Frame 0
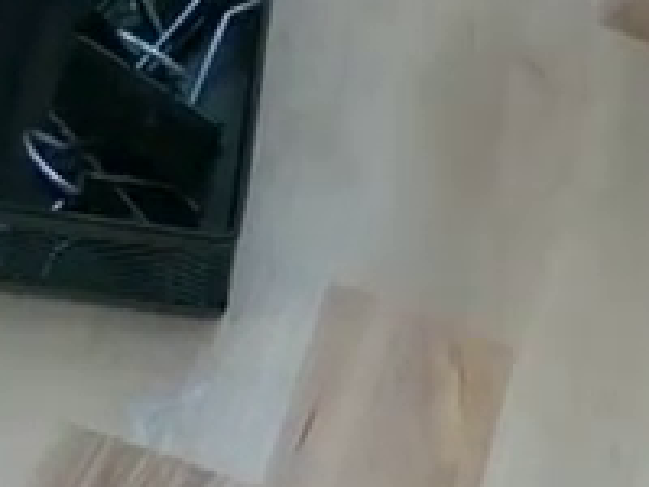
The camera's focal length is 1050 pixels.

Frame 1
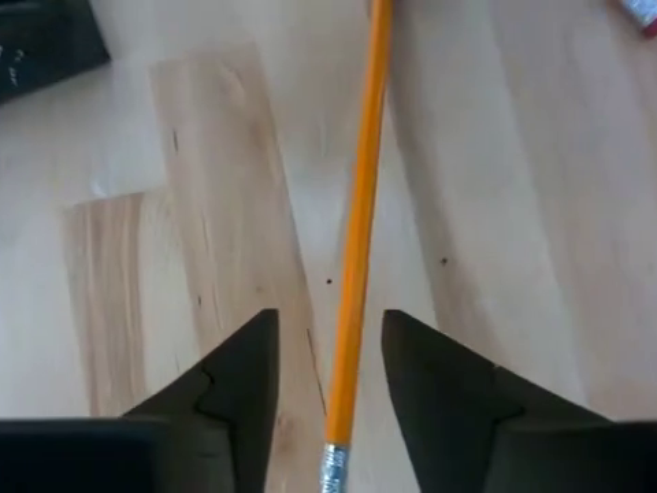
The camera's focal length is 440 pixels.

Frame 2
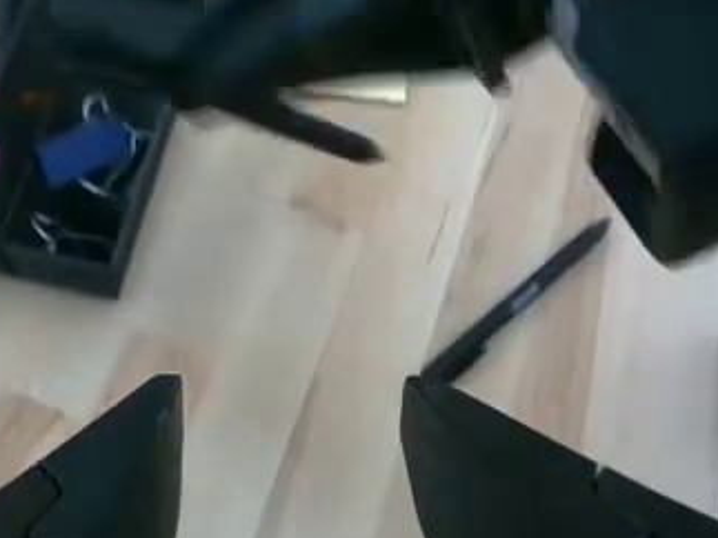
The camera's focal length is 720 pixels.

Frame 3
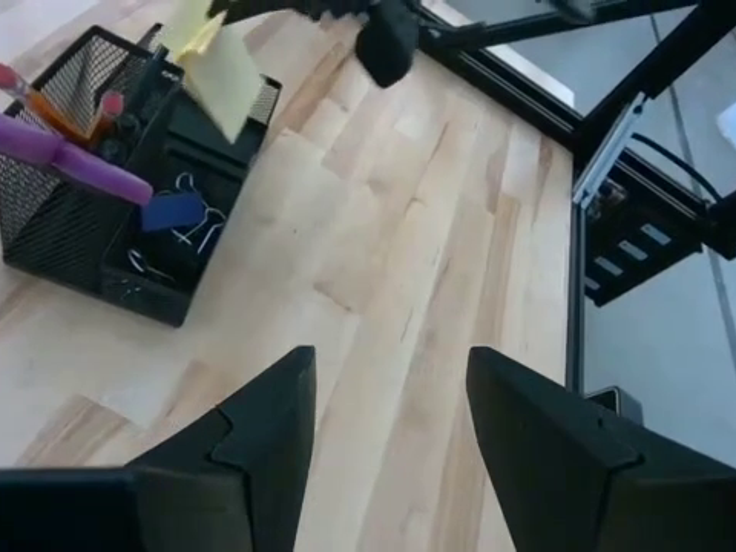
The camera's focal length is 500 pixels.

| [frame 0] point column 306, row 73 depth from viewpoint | 0.257m |
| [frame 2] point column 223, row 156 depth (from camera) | 0.381m |
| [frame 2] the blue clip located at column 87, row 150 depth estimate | 0.334m |
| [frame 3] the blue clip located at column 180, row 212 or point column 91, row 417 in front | Point column 91, row 417 |
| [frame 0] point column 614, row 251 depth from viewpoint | 0.249m |
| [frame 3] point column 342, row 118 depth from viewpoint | 0.499m |
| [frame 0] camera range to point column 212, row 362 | 0.220m |
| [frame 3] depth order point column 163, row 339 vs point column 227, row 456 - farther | Point column 163, row 339 |
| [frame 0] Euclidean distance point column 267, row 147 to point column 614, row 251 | 0.085m |
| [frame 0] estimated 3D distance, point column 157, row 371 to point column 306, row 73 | 0.083m |
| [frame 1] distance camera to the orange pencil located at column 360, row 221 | 0.165m |
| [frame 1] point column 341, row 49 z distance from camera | 0.173m |
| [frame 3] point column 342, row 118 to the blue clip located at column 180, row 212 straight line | 0.239m |
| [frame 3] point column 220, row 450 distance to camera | 0.061m |
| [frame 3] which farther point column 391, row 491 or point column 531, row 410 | Point column 391, row 491 |
